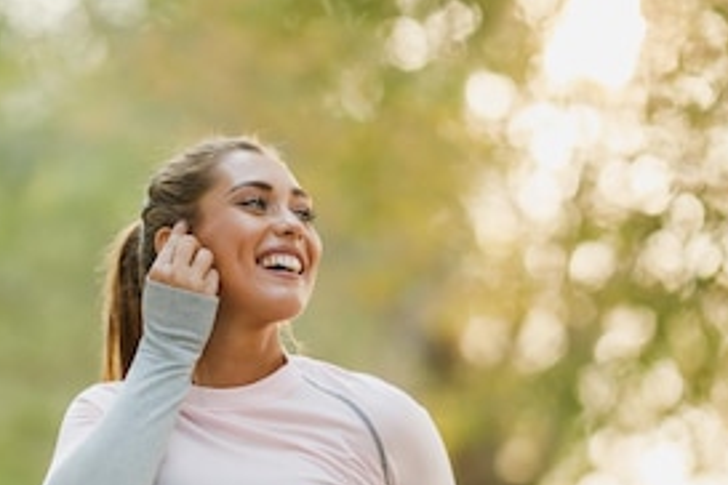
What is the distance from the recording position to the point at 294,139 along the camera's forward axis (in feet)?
54.8

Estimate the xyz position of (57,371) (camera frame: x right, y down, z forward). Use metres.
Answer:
(-2.76, 1.16, 23.07)

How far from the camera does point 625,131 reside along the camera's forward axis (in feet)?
33.3

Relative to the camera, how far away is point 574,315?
1125cm

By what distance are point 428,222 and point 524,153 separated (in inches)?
101

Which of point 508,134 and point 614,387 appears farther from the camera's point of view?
point 508,134

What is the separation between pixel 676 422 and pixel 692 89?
2530mm

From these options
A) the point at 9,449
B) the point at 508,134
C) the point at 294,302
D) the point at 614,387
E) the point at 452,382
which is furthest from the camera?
the point at 9,449

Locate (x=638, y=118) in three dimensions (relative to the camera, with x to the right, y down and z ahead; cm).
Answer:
(103, -46, 969)

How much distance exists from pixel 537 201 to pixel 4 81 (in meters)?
6.33

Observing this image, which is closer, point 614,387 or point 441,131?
point 614,387

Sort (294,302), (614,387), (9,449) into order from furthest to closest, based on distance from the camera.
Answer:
1. (9,449)
2. (614,387)
3. (294,302)

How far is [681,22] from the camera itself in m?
8.63

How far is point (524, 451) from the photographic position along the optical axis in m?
18.6

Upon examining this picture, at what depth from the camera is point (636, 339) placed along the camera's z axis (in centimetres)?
1085

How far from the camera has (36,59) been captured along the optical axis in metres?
19.3

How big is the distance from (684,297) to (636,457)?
2587mm

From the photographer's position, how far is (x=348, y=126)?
15.0m

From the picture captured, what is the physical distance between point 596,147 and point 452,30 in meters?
0.81

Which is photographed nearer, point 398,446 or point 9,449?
point 398,446

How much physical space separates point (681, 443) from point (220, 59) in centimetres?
778

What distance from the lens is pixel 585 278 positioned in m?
11.1

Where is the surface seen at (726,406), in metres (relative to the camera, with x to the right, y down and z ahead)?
(1.54, 0.70, 10.99)
